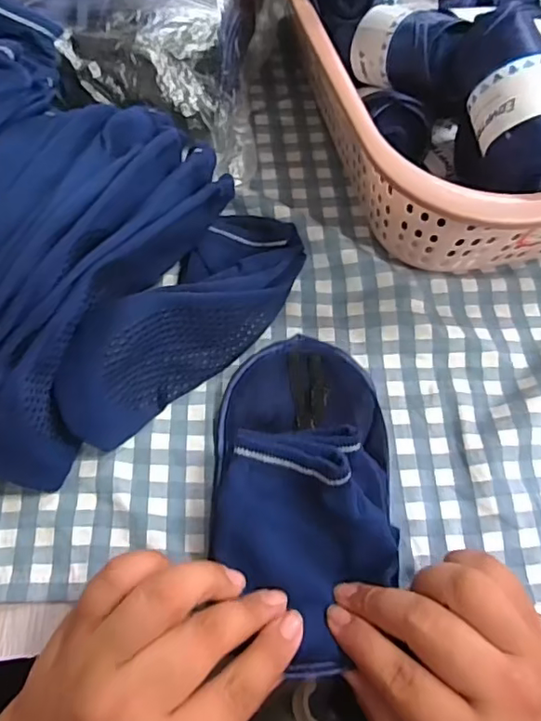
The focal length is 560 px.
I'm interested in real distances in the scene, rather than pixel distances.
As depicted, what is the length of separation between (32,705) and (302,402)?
18.6cm

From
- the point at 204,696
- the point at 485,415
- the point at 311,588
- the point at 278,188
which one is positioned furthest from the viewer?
the point at 278,188

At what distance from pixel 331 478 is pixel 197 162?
192 mm

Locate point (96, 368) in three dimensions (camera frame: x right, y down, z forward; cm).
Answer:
(-9.0, 0.4, 28.9)

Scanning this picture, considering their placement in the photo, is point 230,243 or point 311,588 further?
point 230,243

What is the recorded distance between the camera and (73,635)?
22.3 centimetres

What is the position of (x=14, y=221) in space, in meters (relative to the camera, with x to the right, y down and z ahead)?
(-0.124, -0.068, 0.272)

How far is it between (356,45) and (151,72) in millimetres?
127

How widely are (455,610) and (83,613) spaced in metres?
0.153

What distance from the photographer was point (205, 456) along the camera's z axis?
12.38 inches

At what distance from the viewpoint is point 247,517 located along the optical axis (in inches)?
10.61

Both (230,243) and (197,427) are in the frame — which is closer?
(197,427)

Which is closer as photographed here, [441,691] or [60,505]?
[441,691]

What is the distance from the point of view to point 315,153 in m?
0.422

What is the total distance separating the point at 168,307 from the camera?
0.999 ft

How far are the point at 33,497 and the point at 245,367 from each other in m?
0.134

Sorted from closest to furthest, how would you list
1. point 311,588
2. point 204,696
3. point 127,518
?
point 204,696, point 311,588, point 127,518

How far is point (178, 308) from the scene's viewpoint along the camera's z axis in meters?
0.312

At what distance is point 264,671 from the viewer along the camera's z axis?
0.750ft

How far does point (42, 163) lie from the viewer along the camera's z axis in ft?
0.947

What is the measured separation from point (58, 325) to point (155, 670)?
0.527 feet

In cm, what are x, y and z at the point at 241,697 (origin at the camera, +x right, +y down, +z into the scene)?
(-1.2, 13.3, 22.0)

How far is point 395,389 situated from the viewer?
339 millimetres
